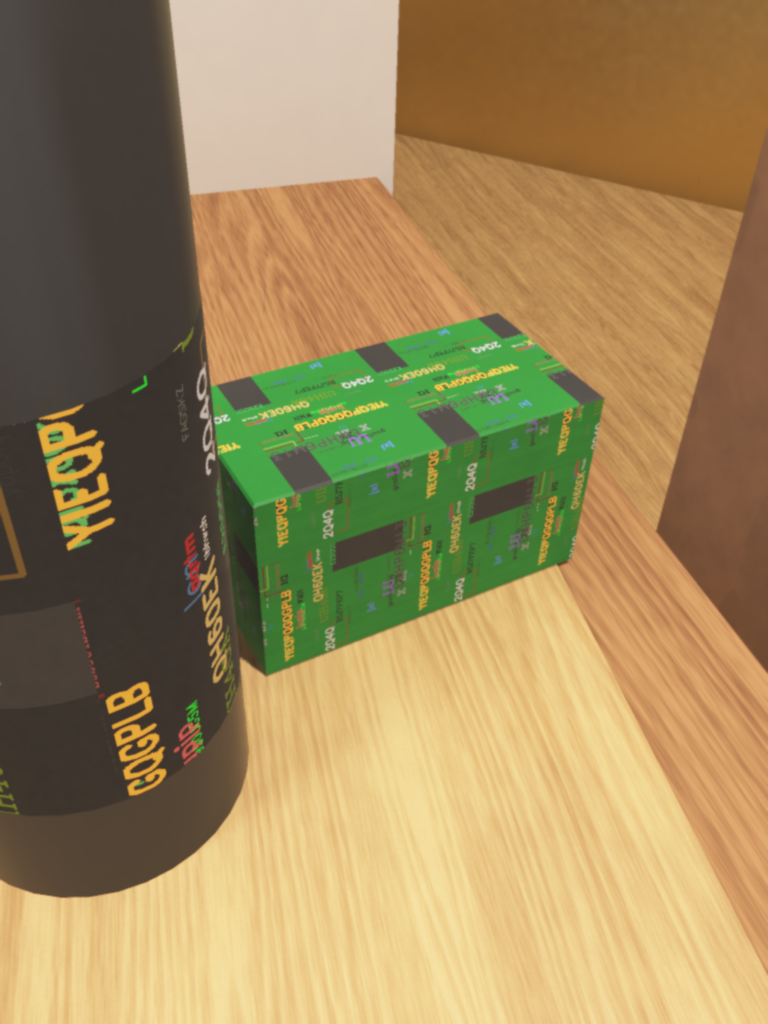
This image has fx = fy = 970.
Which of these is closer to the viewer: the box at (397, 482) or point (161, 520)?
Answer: Going with point (161, 520).
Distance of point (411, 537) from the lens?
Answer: The camera is 31.9 centimeters from point (411, 537).
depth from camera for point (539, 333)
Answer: 193.9 centimeters.
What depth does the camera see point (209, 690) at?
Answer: Somewhere near 24.8 centimeters.
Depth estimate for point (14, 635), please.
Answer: Roughly 19.8 centimeters.
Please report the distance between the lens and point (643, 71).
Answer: That's 235.2 centimeters.
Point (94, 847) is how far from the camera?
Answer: It's about 25.1 centimeters away.
